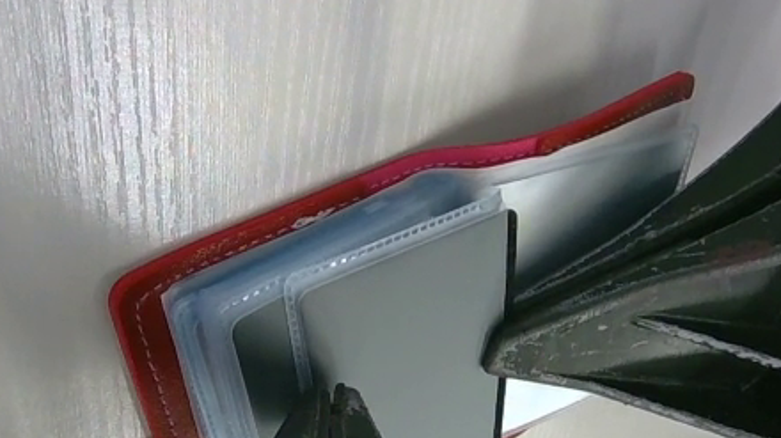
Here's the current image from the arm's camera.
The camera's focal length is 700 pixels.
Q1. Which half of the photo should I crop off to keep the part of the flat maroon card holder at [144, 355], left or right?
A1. right

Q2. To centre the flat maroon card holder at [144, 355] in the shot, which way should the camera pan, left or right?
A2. left

